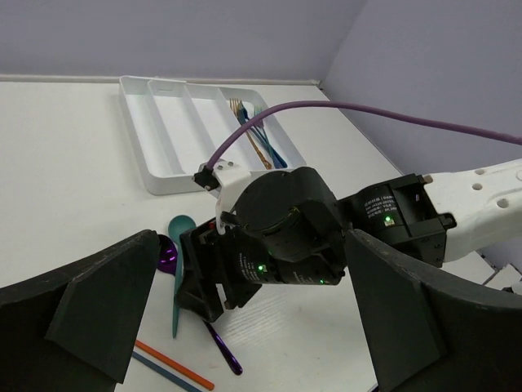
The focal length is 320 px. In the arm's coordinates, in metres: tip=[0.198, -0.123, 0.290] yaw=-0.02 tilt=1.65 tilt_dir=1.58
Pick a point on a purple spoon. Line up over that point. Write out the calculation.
Purple spoon: at (167, 261)
Where the gripper would land: (166, 386)
Offset right in the picture ≈ -0.030 m
Offset up in the picture ≈ 0.145 m
Picture right, in the arm's axes = (cos(yaw), sin(yaw)) = (cos(-0.02), sin(-0.02)) = (1.000, -0.020)
Picture up, in the arm's axes = (-sin(yaw), cos(yaw)) = (0.020, 1.000)
Move = offset right · picture right + offset up · picture up = -0.030 · (1.000, -0.020) + 0.145 · (0.020, 1.000) = (-0.027, 0.146) m
Goal = tip + move = (0.198, -0.123) + (-0.027, 0.146) = (0.171, 0.023) m
Length of the move = √((-0.027)² + 0.146²) = 0.148 m
Already lined up (within 0.02 m)? 0.148 ≥ 0.02, so no
